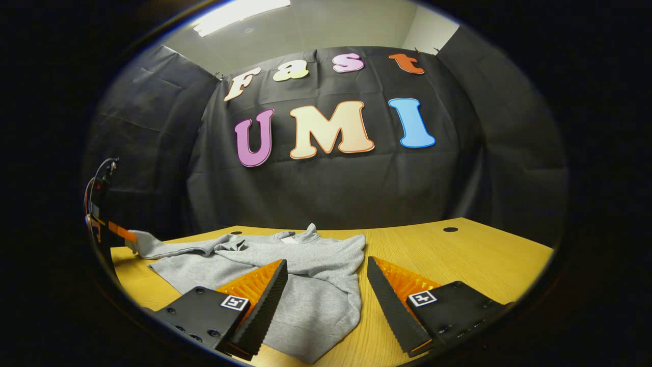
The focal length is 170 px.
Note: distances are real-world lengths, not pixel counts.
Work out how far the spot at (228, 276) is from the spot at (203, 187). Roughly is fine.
837 mm.
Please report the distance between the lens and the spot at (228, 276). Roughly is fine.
222 mm.
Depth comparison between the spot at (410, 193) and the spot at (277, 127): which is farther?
The spot at (277, 127).
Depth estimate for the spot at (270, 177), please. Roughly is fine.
742 mm.
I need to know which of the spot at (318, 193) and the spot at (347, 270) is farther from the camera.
The spot at (318, 193).
